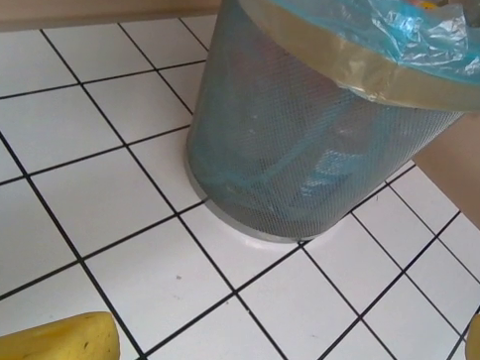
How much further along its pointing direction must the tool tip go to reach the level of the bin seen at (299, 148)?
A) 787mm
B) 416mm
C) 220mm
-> C
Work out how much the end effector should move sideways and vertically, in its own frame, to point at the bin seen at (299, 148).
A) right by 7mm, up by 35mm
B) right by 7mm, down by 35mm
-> B
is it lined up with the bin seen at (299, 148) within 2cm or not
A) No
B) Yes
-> A
